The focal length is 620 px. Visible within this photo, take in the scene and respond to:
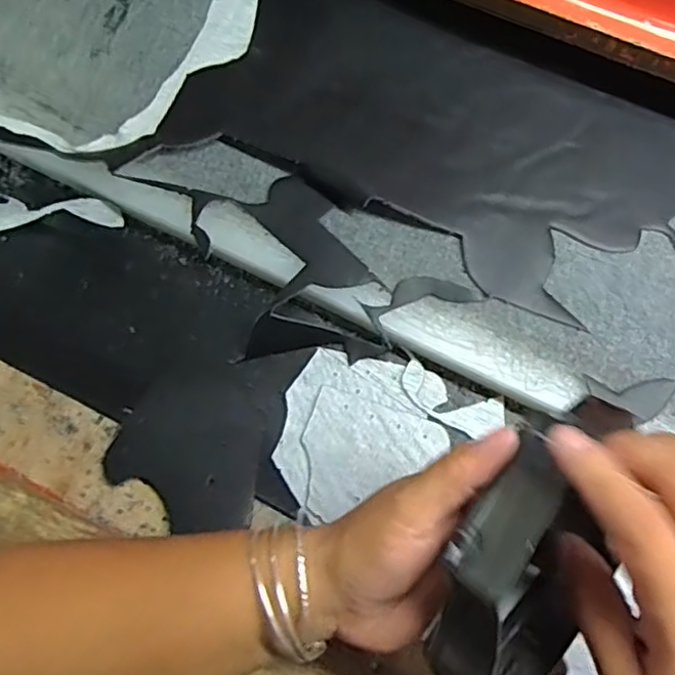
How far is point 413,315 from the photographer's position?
1.455ft

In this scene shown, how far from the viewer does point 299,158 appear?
0.460m

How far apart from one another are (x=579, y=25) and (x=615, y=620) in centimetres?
39.2

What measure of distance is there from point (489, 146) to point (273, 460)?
28.6cm

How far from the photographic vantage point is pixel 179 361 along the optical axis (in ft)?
1.561

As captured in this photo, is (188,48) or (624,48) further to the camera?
(188,48)

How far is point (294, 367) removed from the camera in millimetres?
471

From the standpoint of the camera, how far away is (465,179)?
1.512 ft

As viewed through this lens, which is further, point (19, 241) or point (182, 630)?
point (19, 241)

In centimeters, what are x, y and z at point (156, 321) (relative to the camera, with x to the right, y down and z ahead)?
(-13.5, -1.6, 48.9)

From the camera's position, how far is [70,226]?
0.511 m

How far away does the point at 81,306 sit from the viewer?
493 mm

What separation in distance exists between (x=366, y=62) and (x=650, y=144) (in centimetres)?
24.1

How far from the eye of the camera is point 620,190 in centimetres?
45.0

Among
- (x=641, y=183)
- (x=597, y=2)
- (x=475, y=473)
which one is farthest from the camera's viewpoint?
(x=641, y=183)

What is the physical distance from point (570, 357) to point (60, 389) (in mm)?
361

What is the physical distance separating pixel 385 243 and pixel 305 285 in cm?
6.7

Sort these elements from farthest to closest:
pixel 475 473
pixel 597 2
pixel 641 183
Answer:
pixel 641 183, pixel 597 2, pixel 475 473

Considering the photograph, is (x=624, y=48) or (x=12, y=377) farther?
(x=12, y=377)

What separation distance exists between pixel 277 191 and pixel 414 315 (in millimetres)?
144

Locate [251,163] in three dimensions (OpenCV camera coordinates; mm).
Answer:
(-66, -138, 480)

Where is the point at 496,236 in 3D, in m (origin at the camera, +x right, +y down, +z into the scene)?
(0.121, -0.077, 0.452)

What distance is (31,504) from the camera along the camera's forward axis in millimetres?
419
